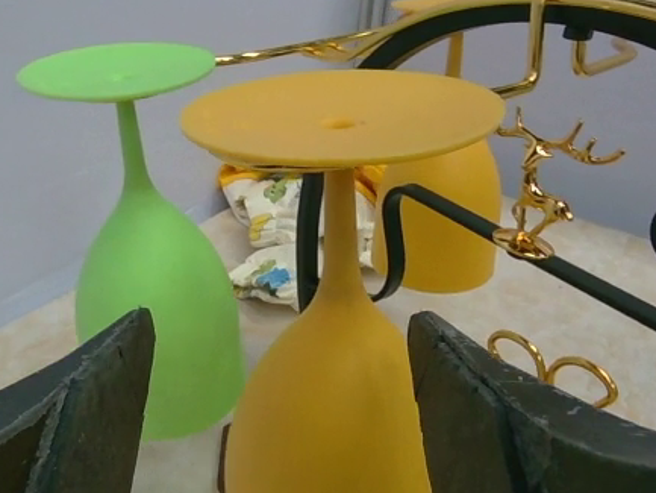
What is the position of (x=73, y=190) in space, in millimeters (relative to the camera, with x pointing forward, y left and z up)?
(517, 230, 51)

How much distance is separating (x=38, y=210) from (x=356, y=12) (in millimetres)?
520

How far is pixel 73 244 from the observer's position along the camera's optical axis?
21.04 inches

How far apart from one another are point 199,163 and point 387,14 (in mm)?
357

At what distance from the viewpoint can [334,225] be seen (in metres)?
0.162

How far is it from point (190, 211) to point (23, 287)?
207 mm

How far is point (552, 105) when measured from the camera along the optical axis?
0.752 metres

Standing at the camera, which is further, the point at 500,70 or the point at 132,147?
the point at 500,70

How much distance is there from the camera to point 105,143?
53.1cm

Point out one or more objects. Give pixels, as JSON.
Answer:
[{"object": "orange wine glass", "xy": [338, 478]}]

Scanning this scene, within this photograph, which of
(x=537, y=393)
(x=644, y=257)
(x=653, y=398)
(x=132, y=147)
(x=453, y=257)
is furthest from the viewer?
(x=644, y=257)

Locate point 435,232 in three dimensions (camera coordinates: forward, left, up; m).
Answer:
(0.377, -0.066, 0.009)

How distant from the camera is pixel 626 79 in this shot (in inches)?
27.51

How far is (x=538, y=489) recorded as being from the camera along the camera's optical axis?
7.5cm

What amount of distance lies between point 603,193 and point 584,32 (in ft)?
2.049

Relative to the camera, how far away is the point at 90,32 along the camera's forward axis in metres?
0.480

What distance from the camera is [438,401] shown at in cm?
12.2

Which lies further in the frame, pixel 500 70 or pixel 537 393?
pixel 500 70
